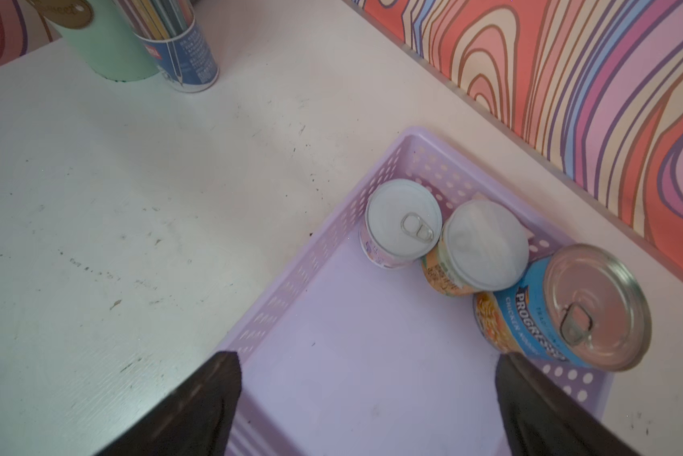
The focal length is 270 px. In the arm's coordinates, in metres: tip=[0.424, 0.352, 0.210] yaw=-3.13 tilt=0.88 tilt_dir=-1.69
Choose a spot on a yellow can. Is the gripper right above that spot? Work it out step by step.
Yellow can: at (484, 245)
Spot straight below the gripper: (346, 349)
Offset right in the picture ≈ 0.112 m
Offset up in the picture ≈ 0.080 m
Picture right, in the arm's axes = (cos(yaw), sin(yaw)) = (cos(-3.13), sin(-3.13)) = (-1.000, -0.012)
Picture up, in the arm's axes = (-sin(yaw), cos(yaw)) = (0.012, -1.000)
Move = offset right × picture right + offset up × picture up = 0.112 × (-1.000, -0.012) + 0.080 × (0.012, -1.000) = (-0.111, -0.081) m
Target = tip + move = (0.424, 0.352) + (-0.111, -0.081) = (0.313, 0.271) m
Length of the move = √((-0.111)² + (-0.081)²) = 0.137 m
Lined up (within 0.02 m)? 0.137 ≥ 0.02, so no
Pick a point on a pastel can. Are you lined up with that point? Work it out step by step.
Pastel can: at (402, 224)
Spot straight below the gripper: (346, 349)
Offset right in the picture ≈ 0.044 m
Offset up in the picture ≈ 0.102 m
Picture right, in the arm's axes = (cos(yaw), sin(yaw)) = (cos(-3.13), sin(-3.13)) = (-1.000, -0.012)
Picture up, in the arm's axes = (-sin(yaw), cos(yaw)) = (0.012, -1.000)
Move = offset right × picture right + offset up × picture up = 0.044 × (-1.000, -0.012) + 0.102 × (0.012, -1.000) = (-0.043, -0.103) m
Target = tip + move = (0.424, 0.352) + (-0.043, -0.103) = (0.381, 0.249) m
Length of the move = √((-0.043)² + (-0.103)²) = 0.112 m
Lined up (within 0.02 m)? 0.112 ≥ 0.02, so no
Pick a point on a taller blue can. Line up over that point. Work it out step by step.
Taller blue can: at (585, 307)
Spot straight below the gripper: (346, 349)
Offset right in the picture ≈ 0.176 m
Offset up in the picture ≈ 0.031 m
Picture right, in the arm's axes = (cos(yaw), sin(yaw)) = (cos(-3.13), sin(-3.13)) = (-1.000, -0.012)
Picture up, in the arm's axes = (-sin(yaw), cos(yaw)) = (0.012, -1.000)
Move = offset right × picture right + offset up × picture up = 0.176 × (-1.000, -0.012) + 0.031 × (0.012, -1.000) = (-0.176, -0.033) m
Target = tip + move = (0.424, 0.352) + (-0.176, -0.033) = (0.248, 0.319) m
Length of the move = √((-0.176)² + (-0.033)²) = 0.179 m
Lined up before the move (within 0.02 m)? 0.179 ≥ 0.02, so no
